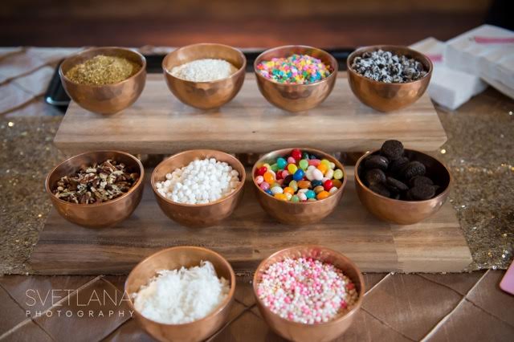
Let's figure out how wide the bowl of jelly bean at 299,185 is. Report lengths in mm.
114 mm
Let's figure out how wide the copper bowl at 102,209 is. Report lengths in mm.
116 mm
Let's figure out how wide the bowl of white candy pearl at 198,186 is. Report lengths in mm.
114 mm
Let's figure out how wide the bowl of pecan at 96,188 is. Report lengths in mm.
118 mm
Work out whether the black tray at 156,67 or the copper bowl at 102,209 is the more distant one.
the black tray
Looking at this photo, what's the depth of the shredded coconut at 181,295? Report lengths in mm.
909 mm
